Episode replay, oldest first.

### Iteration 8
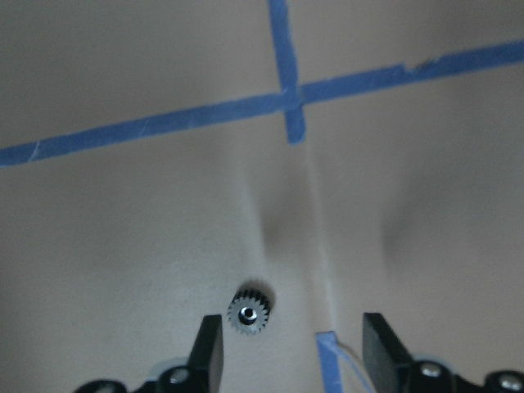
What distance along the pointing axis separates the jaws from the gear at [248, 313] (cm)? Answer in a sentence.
Only counting the approach direction, the gear at [248, 313] is forward of the fingertip plane by 4.8 centimeters.
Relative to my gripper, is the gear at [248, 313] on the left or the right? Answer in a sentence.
With respect to the fingers, the gear at [248, 313] is located on the left.

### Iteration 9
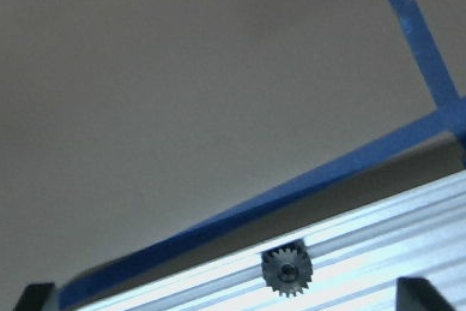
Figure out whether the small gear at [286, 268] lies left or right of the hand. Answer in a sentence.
To grasp the small gear at [286, 268], the jaws have to slide right.
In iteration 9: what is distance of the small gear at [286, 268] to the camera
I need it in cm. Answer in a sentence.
The camera is separated from the small gear at [286, 268] by 23.5 centimeters.
